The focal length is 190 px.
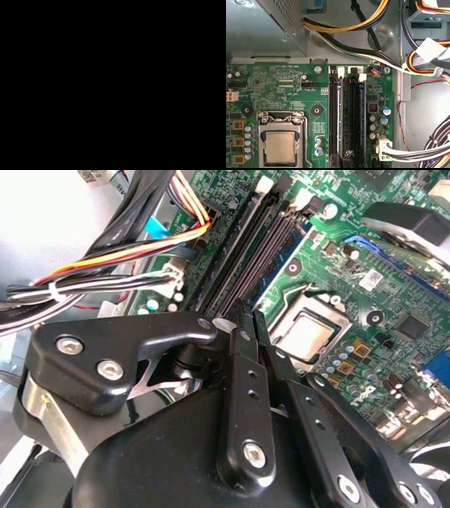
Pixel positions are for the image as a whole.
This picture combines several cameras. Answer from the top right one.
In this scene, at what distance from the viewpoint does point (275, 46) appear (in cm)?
15.0

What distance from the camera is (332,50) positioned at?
0.687ft

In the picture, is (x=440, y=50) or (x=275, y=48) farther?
(x=275, y=48)

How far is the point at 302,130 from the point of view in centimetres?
19.4

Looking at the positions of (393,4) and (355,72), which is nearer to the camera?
(355,72)

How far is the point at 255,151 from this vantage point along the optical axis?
0.193 m

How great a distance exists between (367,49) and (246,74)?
0.441ft

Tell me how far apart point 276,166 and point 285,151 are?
20 mm

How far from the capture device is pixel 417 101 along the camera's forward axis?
217 millimetres

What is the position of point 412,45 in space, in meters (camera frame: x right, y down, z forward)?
(0.056, -0.029, 0.144)

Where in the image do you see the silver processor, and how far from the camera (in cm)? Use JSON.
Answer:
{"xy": [280, 147], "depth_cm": 19.1}

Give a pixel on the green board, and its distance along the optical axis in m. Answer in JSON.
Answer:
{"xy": [287, 86], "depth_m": 0.198}

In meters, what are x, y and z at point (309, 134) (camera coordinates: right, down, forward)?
(-0.030, 0.054, 0.197)

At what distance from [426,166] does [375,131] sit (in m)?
0.055

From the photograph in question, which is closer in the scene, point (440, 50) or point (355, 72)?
point (440, 50)

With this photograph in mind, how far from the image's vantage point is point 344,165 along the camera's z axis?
0.393 ft

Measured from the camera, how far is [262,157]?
0.190 meters

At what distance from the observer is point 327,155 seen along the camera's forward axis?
193 mm

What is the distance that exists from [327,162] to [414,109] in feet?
0.375
